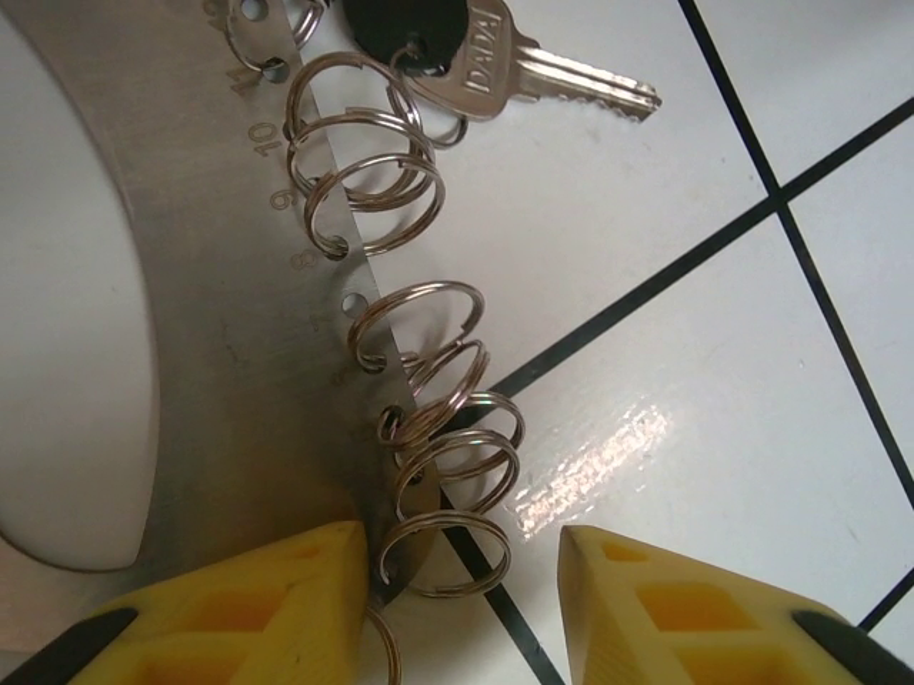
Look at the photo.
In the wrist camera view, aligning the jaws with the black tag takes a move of 10mm left and 78mm up.
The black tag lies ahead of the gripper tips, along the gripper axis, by 44mm.
